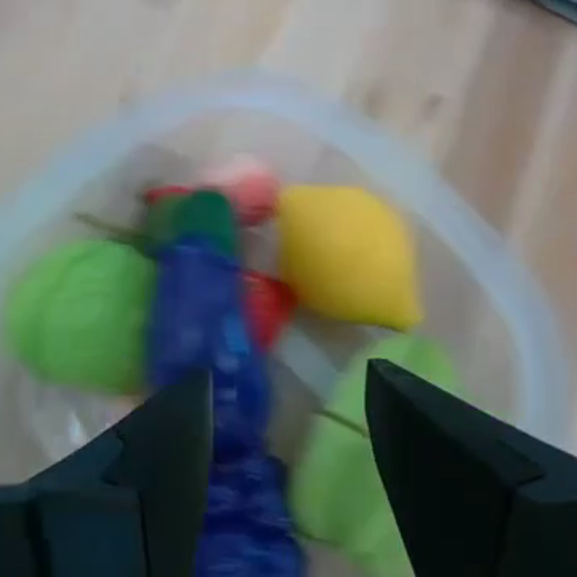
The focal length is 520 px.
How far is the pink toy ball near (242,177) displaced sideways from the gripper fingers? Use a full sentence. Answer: The TCP must translate sideways to align with the pink toy ball near (242,177), by 0.9 centimetres left.
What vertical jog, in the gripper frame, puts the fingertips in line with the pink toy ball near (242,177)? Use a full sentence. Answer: In the gripper's frame, the pink toy ball near (242,177) sits relative to its pointing line, up or down, at 3.2 centimetres up.
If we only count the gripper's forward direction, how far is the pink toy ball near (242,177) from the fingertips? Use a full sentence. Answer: For the fingertips to be even with the pink toy ball near (242,177), the arm must advance 8.5 centimetres.
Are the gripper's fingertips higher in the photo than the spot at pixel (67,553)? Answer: Yes.
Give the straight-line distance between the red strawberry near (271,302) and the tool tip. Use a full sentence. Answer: The red strawberry near (271,302) is located 6.1 centimetres from the end effector's fingertips.
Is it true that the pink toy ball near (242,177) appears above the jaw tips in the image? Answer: Yes.
